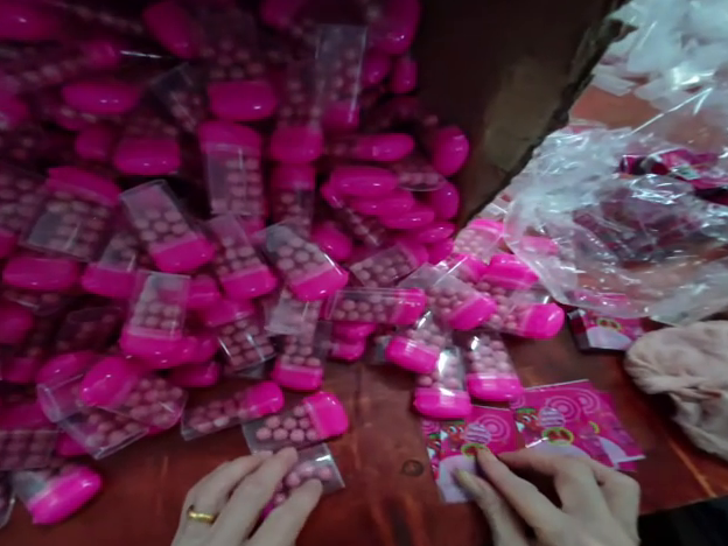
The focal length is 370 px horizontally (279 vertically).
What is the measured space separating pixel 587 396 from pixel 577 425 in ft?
0.100

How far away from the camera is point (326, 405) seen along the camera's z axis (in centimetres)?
24.7

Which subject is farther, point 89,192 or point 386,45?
point 386,45

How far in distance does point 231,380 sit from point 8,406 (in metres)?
0.143

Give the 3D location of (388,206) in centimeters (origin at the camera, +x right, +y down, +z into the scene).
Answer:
(1.4, -5.9, 25.8)

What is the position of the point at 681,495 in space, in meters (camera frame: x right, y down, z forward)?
(0.205, 0.194, 0.259)

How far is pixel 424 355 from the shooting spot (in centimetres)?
27.8

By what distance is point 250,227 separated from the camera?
0.240 metres

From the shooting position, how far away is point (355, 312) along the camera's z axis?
0.264 meters

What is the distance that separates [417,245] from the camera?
290mm

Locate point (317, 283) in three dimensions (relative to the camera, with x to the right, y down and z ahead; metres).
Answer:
(-0.031, 0.009, 0.237)

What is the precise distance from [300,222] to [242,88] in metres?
0.108

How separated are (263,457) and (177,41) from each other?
1.091 feet

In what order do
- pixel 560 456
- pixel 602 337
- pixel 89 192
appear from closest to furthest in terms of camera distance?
pixel 89 192, pixel 560 456, pixel 602 337

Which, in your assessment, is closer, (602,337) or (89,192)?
(89,192)

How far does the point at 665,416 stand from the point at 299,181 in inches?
13.65

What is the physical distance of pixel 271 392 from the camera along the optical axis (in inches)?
9.68

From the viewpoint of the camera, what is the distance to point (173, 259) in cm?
21.5

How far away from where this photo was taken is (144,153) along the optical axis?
0.209m

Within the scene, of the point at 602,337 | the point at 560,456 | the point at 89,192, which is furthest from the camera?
the point at 602,337

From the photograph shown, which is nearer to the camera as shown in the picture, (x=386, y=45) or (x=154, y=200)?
(x=154, y=200)

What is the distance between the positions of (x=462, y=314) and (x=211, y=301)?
0.179m

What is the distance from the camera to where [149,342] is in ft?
0.663
